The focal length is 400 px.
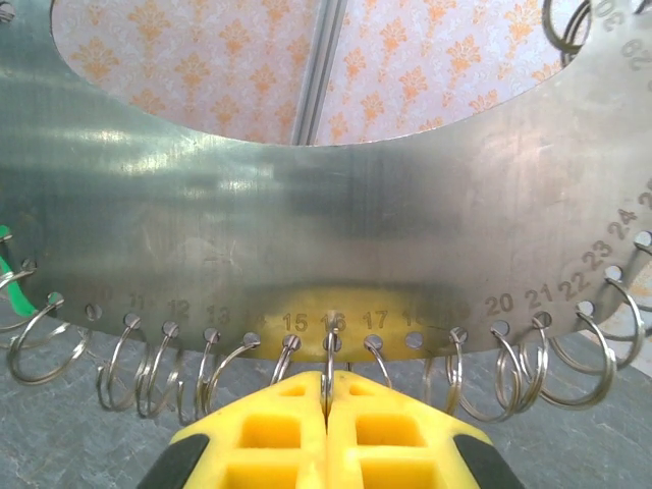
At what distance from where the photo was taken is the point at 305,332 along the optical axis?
0.10 m

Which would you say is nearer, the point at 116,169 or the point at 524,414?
the point at 116,169

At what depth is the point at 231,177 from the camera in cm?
9.2

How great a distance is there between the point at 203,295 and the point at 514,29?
0.62 metres

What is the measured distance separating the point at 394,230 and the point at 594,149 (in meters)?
0.05

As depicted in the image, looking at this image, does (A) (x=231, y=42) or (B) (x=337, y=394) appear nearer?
(B) (x=337, y=394)

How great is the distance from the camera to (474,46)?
23.42 inches

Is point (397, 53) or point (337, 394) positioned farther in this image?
point (397, 53)

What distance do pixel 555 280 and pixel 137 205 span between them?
0.10 meters

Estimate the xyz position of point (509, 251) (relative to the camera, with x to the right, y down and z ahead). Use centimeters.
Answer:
(4.2, 0.2, 9.3)

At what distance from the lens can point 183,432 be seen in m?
0.07

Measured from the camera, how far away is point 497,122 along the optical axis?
88mm

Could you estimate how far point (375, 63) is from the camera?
72.8cm

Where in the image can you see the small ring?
(328, 359)

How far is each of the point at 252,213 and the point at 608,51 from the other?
0.285 ft

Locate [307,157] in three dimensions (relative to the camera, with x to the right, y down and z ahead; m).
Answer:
(-0.005, -0.019, 0.091)

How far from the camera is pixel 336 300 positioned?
0.10 m

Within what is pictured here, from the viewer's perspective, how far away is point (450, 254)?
93mm
